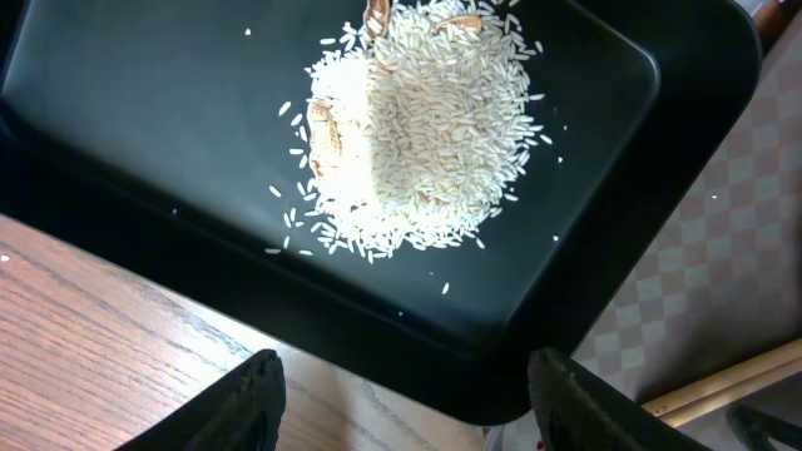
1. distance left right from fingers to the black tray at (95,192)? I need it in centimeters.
Left 13.3 cm
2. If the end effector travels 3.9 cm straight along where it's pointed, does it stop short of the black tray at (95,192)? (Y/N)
Y
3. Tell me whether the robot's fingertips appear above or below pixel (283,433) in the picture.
Above
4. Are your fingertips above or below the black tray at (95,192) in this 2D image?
Below
